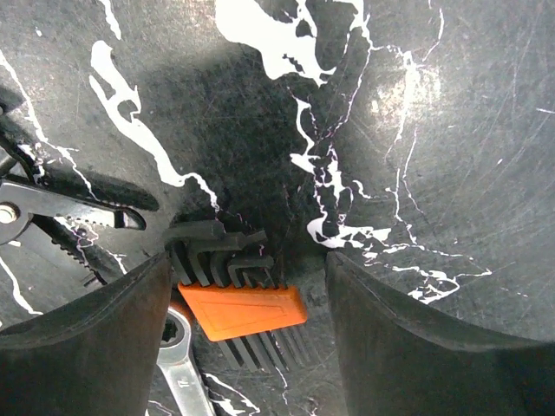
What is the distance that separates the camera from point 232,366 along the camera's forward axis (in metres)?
0.186

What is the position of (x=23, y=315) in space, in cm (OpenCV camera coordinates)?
(-12.3, 5.2, 17.2)

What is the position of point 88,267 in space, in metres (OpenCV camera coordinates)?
(-0.078, 0.025, 0.150)

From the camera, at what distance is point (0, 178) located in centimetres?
12.6

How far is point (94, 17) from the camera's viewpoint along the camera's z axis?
106mm

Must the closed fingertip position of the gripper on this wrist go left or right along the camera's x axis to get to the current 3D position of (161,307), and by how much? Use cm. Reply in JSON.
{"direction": "left", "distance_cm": 2.2}

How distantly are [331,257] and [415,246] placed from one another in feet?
0.112

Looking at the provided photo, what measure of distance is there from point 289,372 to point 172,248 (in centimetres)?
9.6

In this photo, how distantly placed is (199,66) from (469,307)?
147 mm

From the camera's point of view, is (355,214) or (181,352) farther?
(181,352)

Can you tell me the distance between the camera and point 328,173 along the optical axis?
0.133 meters

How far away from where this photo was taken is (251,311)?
14.9cm

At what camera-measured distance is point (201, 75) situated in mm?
115

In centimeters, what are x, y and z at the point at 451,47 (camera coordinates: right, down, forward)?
(5.0, -4.6, 11.2)

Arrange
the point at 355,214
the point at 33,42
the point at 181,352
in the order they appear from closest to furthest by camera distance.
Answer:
the point at 33,42 → the point at 355,214 → the point at 181,352

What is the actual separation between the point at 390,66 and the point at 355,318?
0.245 ft

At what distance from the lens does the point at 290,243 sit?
0.149m

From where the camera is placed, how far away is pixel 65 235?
14.7 cm

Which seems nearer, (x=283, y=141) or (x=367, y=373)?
(x=367, y=373)

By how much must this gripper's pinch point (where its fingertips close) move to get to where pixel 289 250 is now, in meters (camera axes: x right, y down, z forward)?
(0.022, -0.002, 0.002)

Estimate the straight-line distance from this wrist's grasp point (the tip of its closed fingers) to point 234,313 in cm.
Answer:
2.4

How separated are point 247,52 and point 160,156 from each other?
46 millimetres

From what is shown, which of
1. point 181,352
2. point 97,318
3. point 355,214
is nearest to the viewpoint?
point 97,318

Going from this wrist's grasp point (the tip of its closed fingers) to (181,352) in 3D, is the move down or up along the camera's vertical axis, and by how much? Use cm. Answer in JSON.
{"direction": "down", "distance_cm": 4.8}

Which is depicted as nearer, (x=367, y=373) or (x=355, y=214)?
(x=367, y=373)

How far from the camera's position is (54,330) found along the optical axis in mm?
69

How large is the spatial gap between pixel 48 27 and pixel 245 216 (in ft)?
0.286
